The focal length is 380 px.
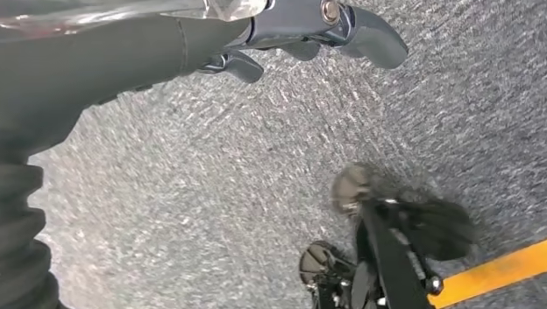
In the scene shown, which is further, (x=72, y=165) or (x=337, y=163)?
(x=72, y=165)

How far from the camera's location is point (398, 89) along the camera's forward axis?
471 mm

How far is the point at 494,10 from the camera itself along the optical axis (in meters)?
0.412

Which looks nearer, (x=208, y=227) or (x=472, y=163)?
(x=472, y=163)

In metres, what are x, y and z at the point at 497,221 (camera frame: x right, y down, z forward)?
(0.273, 0.082, 0.438)

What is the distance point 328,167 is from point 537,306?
0.308m

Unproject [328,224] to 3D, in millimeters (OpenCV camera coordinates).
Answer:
(79, 100, 538)

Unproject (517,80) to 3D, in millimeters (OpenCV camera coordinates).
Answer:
(284, -85, 411)

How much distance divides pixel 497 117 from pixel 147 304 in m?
0.655

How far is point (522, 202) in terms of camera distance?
42.3 centimetres

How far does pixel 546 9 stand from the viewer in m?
0.389

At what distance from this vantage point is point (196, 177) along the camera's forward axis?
24.96 inches

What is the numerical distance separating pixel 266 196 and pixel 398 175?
0.662ft

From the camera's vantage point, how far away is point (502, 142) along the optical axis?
42.5 cm

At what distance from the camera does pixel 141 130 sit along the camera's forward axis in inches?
26.78

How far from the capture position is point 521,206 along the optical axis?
42.4 cm

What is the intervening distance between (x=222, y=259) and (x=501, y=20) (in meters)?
0.525

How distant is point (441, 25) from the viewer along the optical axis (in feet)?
1.443

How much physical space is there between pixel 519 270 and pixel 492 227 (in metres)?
0.060

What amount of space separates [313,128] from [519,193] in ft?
0.892
